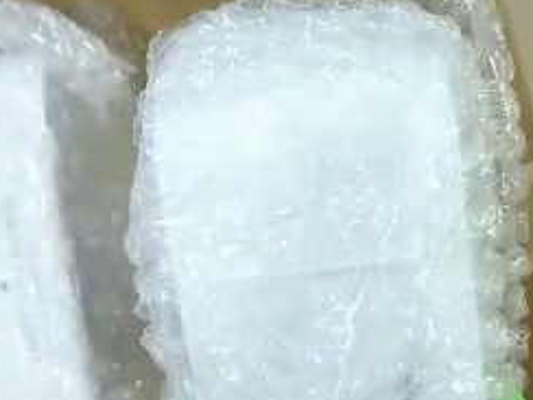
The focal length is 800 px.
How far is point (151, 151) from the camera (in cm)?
11.5
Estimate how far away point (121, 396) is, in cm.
21.7
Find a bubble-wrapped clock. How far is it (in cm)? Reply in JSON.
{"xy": [322, 346], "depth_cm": 11.7}
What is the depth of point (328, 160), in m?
0.115
